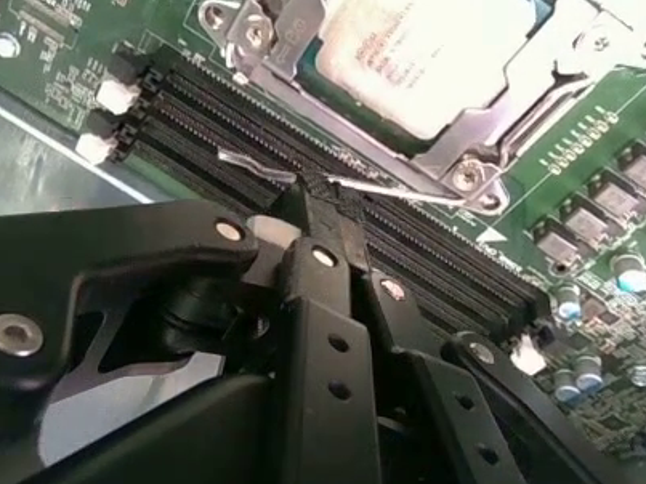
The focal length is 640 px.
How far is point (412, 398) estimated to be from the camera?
0.097m

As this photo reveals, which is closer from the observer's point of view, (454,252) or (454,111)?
(454,111)

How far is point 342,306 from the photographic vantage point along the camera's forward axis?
0.356ft

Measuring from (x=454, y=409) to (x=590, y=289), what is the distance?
128 mm

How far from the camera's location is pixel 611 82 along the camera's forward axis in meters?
0.163

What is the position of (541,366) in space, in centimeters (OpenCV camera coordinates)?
(6.7, 3.8, 20.1)

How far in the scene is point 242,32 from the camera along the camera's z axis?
16.7cm

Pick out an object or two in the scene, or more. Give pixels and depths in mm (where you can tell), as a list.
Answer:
- thin bright wire locking lever (247,162)
- dull-silver metal cpu cover (589,26): 151 mm

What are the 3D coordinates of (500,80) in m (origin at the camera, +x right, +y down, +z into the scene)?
(0.044, -0.040, 0.160)

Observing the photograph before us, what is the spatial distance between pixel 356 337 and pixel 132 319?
0.122 feet

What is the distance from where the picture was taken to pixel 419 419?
9.3 centimetres

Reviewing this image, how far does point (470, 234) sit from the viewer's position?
198 millimetres

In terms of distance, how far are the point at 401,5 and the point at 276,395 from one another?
0.107 meters

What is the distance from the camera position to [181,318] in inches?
4.14

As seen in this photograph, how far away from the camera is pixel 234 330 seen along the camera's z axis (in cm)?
11.1

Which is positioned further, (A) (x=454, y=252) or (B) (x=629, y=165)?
(A) (x=454, y=252)

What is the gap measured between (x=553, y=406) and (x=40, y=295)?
0.086m

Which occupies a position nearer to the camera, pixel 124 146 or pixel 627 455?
pixel 124 146
